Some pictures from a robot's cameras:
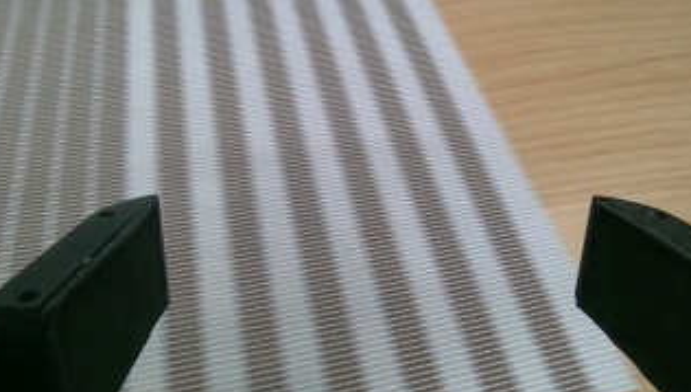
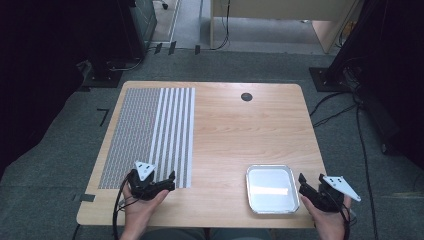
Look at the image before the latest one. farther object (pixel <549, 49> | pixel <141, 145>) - Pixel <549, 49>
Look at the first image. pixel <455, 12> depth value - 9.6 in
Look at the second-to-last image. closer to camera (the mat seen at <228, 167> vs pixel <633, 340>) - Pixel <633, 340>
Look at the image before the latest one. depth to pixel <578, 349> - 6.1 in
